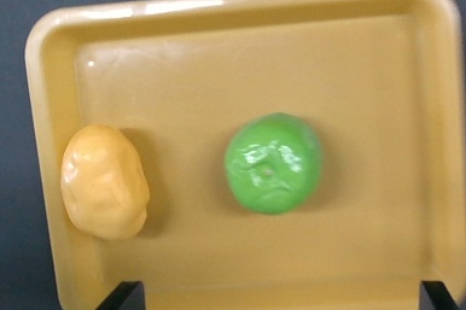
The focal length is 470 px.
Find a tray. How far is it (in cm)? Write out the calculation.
Location: (357, 58)
Opposite edges: (42, 176), (464, 142)
Apparent span = sqrt((464 - 42)^2 + (176 - 142)^2) = 423 px
Real span: about 32.3 cm
Distance = focal length * real span / apparent span = 470 * 32.3 / 423 = 35.9 cm
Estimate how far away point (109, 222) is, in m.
0.337
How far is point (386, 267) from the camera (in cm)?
38.9
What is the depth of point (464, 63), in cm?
37.2
